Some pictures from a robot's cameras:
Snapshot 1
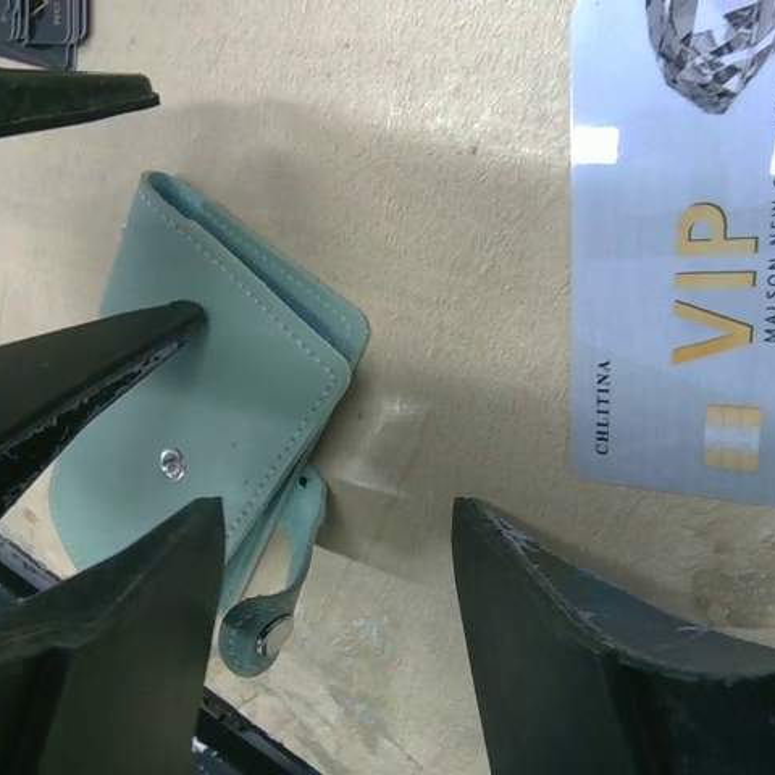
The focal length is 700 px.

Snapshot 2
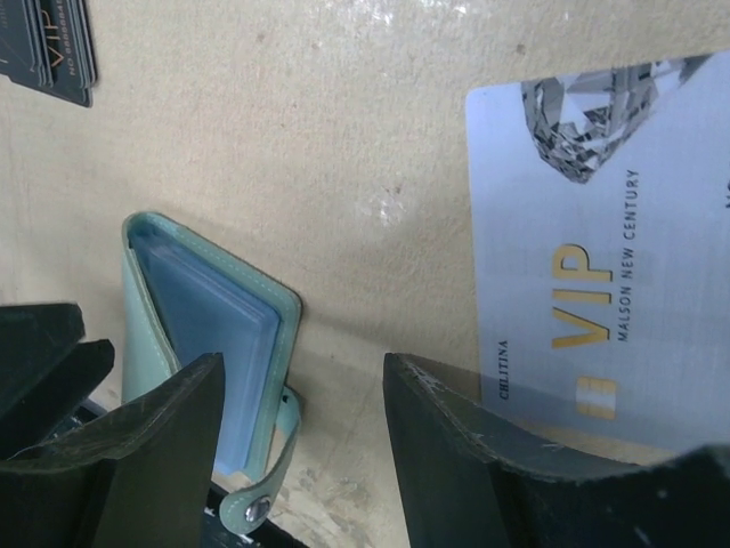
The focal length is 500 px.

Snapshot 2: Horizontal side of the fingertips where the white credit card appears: right
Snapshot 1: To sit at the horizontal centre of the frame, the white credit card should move left.
